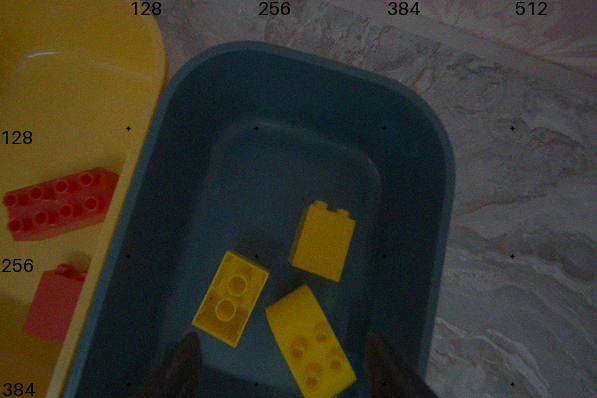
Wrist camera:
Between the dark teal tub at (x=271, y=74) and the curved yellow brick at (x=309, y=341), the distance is 150 millimeters.
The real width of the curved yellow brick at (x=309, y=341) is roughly 32 millimeters.
